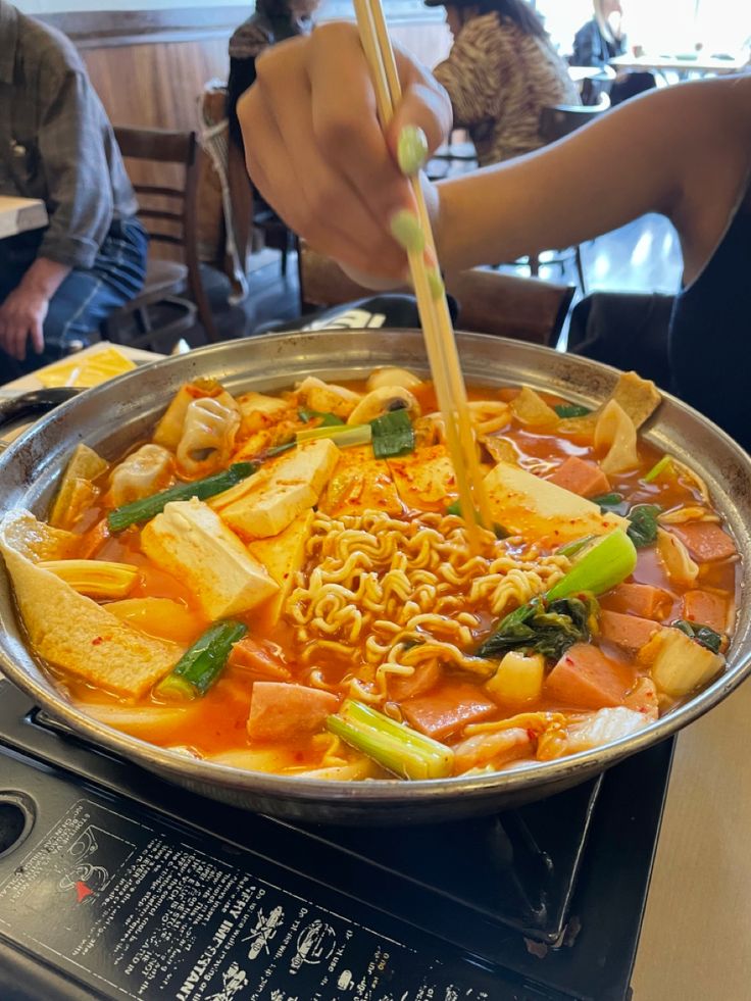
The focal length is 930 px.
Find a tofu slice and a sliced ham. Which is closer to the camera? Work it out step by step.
Tofu slice: at (543, 508), depth ≈ 39.7 cm
Sliced ham: at (447, 709), depth ≈ 32.4 cm
Compare the depths: 32.4 < 39.7
Closer: sliced ham
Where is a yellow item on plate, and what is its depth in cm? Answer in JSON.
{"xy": [86, 369], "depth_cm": 53.2}
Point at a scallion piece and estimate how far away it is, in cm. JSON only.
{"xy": [178, 494], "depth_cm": 41.3}
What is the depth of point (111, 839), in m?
0.30
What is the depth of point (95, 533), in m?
0.40
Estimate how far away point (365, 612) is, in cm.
36.5
